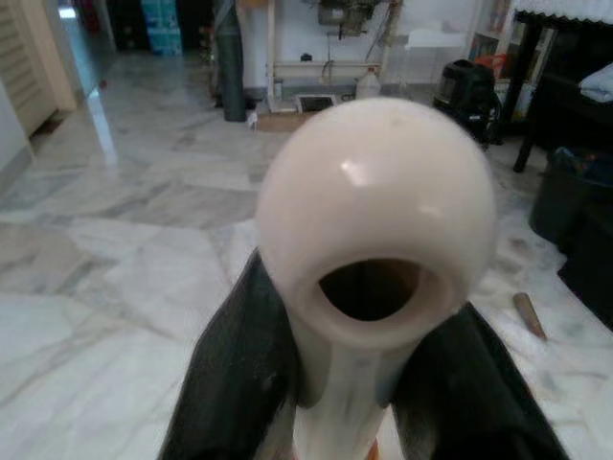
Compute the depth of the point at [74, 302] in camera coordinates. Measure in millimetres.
about 1103 mm
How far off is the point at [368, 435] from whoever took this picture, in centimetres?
about 10.0 cm
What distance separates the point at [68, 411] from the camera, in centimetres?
about 85.9 cm
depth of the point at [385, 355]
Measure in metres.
about 0.063 m
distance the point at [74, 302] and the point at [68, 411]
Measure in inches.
about 13.4 in
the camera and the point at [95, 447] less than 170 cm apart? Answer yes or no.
yes
